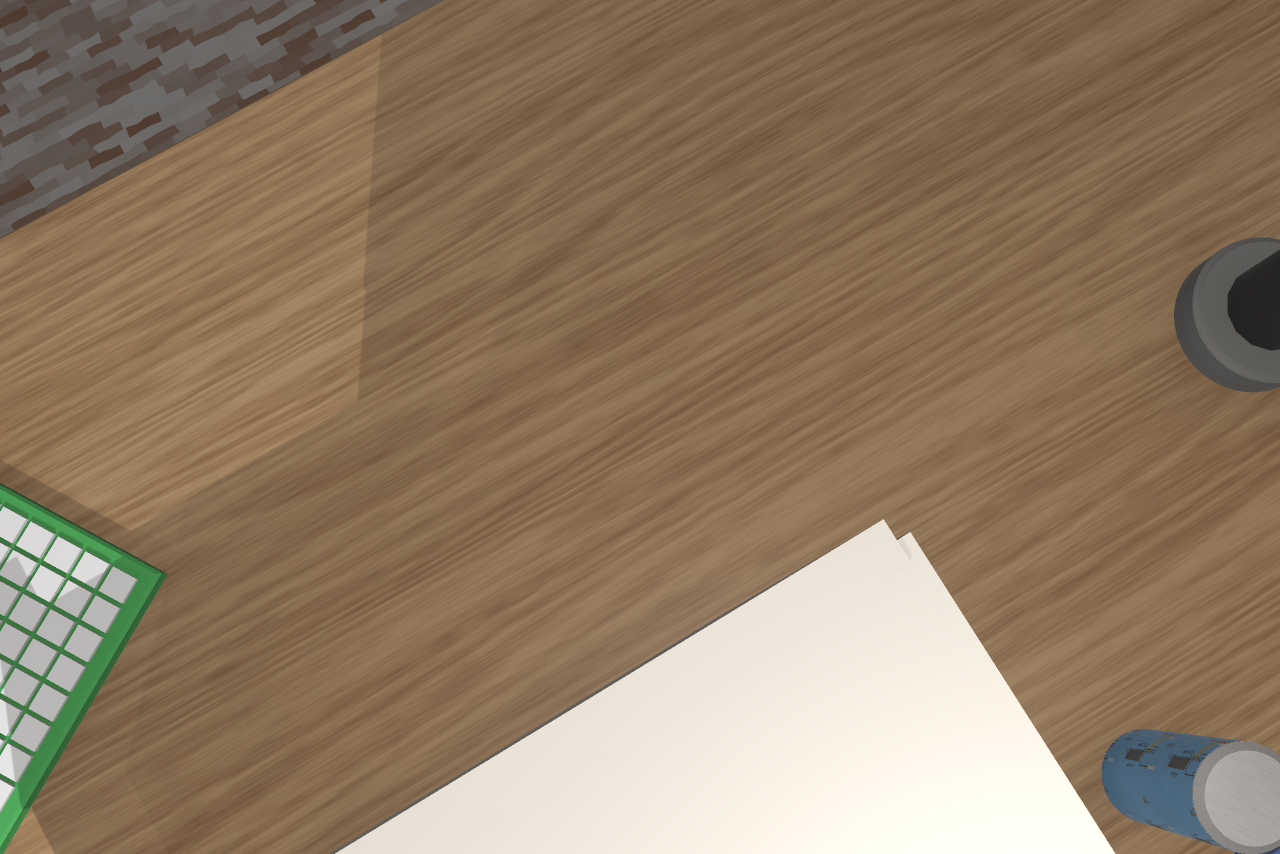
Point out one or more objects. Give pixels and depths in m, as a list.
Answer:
- can [1197, 787]: 0.630 m

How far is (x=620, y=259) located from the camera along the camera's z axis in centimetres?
81.4

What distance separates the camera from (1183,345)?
798mm

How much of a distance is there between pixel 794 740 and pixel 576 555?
0.52 metres

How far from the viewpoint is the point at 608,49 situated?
84.0 centimetres

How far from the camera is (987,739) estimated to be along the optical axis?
0.879 ft

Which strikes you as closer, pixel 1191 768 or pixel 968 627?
pixel 968 627

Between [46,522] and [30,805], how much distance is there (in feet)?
0.54

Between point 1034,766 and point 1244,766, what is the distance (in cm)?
43.1

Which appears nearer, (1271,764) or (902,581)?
(902,581)

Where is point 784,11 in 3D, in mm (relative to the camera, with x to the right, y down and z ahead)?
(94, -270, 845)

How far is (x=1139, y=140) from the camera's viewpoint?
830 mm

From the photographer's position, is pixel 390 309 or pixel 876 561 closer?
pixel 876 561

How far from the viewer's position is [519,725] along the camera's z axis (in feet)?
2.50

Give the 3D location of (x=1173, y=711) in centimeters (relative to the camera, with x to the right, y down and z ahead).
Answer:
(31.5, 16.8, 76.6)

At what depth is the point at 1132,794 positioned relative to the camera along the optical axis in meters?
0.71

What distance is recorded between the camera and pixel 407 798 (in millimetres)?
755

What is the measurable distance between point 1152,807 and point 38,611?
2.074ft
